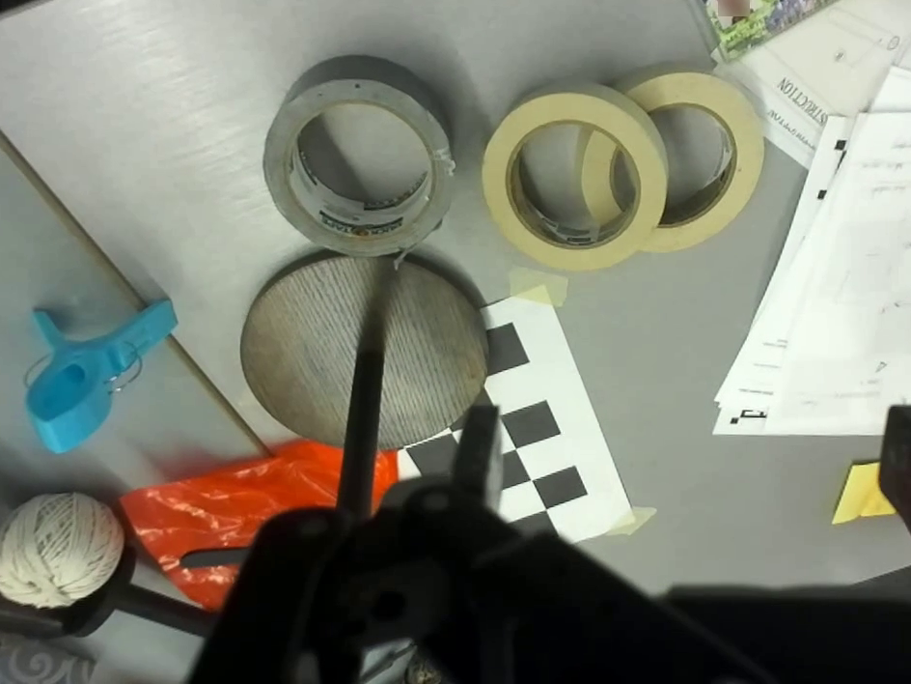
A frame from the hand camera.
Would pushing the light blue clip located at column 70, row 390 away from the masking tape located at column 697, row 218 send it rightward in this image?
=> no
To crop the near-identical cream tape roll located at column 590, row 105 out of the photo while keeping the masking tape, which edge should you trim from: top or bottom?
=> top
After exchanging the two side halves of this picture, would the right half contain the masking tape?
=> no
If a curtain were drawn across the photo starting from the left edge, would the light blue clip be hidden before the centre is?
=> yes
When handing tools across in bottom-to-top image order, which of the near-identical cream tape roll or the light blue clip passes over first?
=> the light blue clip
